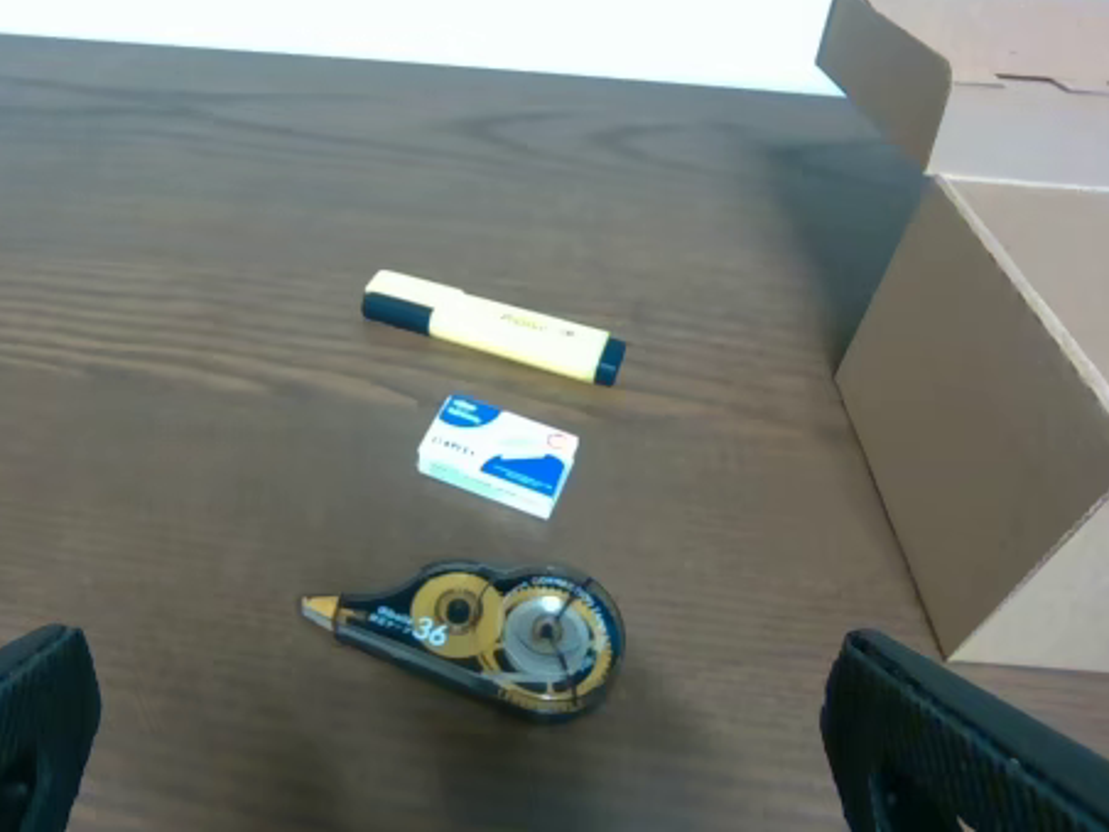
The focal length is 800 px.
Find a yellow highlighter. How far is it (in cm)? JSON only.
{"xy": [430, 308], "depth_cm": 34.8}
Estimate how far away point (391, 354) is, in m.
0.35
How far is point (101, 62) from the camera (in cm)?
56.0
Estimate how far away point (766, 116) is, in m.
0.54
